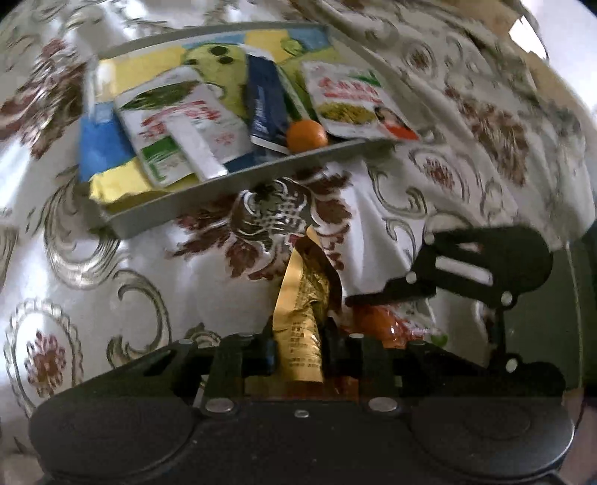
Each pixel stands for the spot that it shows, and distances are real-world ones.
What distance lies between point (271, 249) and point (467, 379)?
0.497 ft

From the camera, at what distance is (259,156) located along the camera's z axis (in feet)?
0.724

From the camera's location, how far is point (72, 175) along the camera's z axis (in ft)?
0.521

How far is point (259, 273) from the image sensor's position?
18.1cm

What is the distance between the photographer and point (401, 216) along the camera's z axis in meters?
0.244

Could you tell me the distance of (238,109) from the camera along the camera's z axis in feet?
0.811

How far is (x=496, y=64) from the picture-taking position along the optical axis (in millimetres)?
346

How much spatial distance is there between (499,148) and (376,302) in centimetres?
34.4

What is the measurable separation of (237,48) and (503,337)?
0.413m

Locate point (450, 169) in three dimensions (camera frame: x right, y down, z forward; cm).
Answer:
(17.2, -10.1, 27.7)

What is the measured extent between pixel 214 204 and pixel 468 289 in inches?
7.40

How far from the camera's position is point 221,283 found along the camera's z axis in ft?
0.563

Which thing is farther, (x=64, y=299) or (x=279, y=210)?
(x=279, y=210)

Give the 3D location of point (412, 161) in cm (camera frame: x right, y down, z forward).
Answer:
(12.1, -10.4, 27.5)

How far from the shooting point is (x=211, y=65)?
26.6 centimetres

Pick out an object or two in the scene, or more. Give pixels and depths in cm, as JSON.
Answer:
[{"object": "dark blue packet", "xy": [265, 105], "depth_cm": 22.7}, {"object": "small orange fruit", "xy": [307, 135], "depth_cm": 21.3}, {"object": "small white sachet", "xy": [196, 147], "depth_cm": 20.2}, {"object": "floral satin tablecloth", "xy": [93, 261], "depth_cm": 15.3}, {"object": "grey tray", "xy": [239, 179], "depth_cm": 19.0}, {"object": "orange snack bag", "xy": [377, 321], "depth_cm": 18.1}]

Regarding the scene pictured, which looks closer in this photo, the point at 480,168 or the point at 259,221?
the point at 259,221

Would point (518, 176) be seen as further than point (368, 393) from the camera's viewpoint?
Yes
